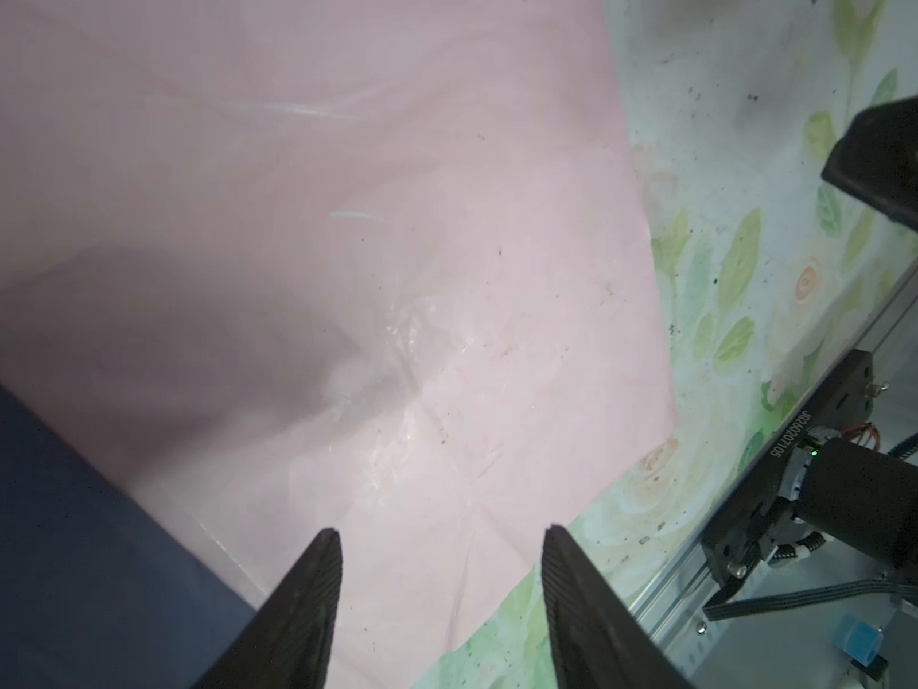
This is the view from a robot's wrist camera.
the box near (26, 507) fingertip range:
10.9 cm
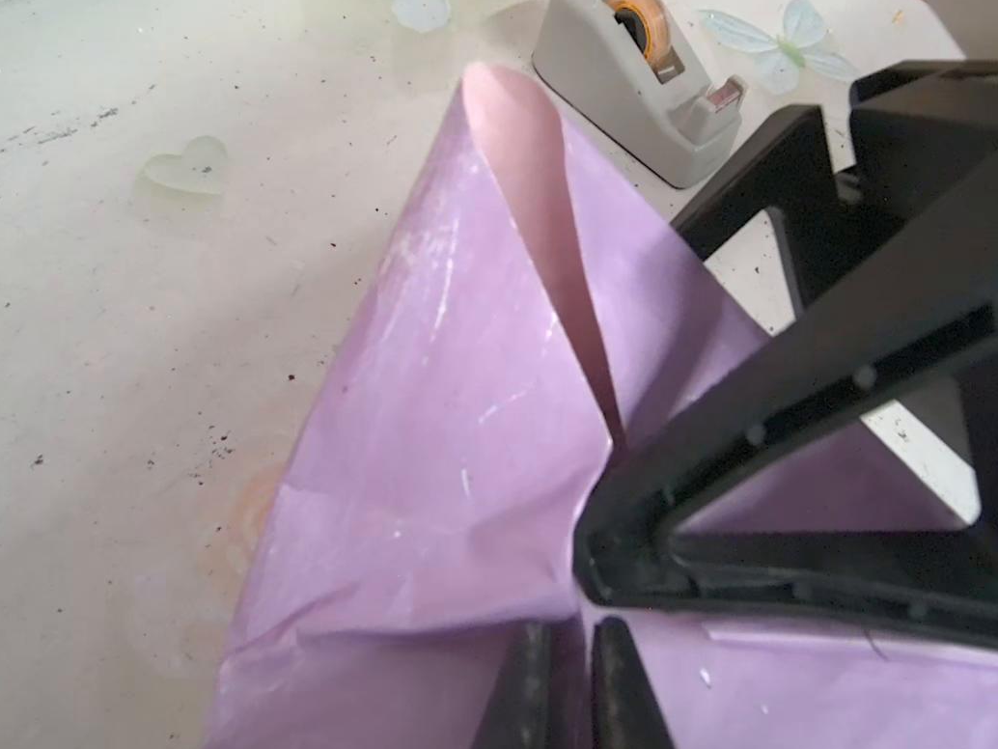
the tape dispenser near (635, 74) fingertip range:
28.5 cm
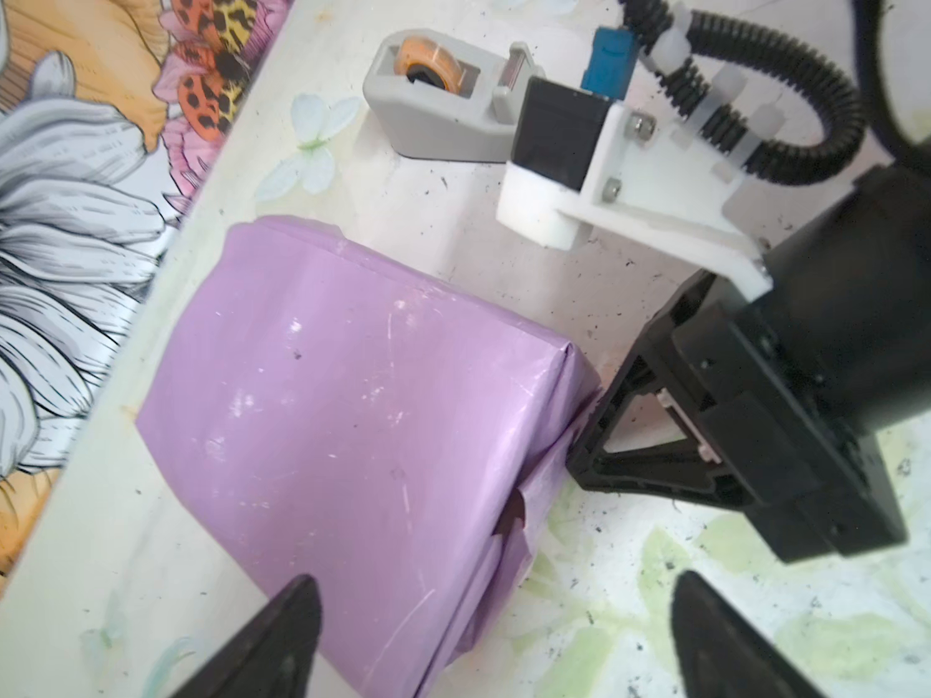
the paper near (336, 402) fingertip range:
11.3 cm
